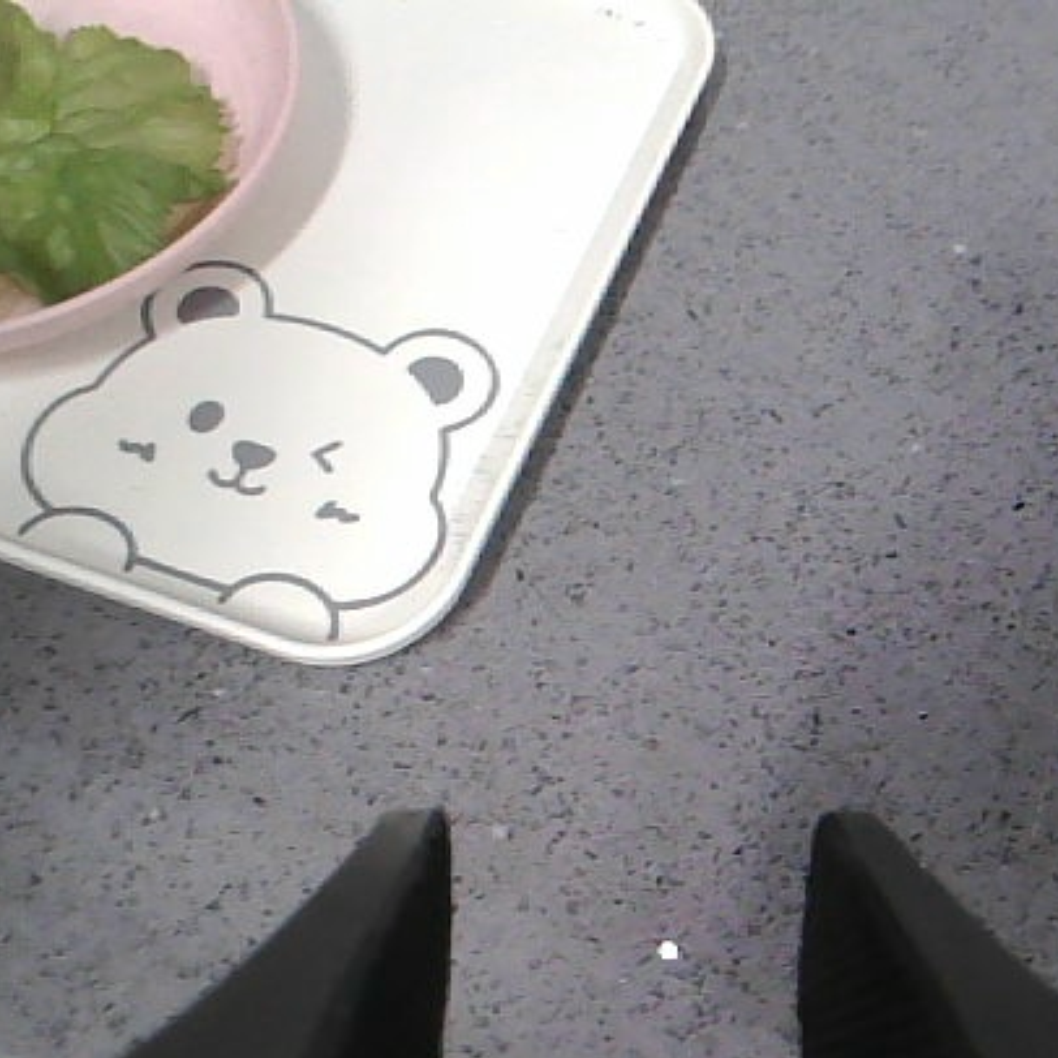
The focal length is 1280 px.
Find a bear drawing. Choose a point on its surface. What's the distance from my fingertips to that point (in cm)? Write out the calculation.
Where the fingertips would meet: at (640, 904), depth ≈ 12.0 cm
Bear drawing: at (256, 449), depth ≈ 34.5 cm
Ahead = object depth - fingertip depth = 34.5 - 12.0 = 22.5 cm
Right of the fingertips ≈ -10.3 cm
Down from the fingertips ≈ -6.6 cm
Straight-line distance = √(ahead² + right² + down²) = √(22.5² + (-10.3)² + (-6.6)²) = 25.6 cm
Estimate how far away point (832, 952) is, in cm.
10.7
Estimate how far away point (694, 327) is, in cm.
37.6
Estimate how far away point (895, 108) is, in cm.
42.6
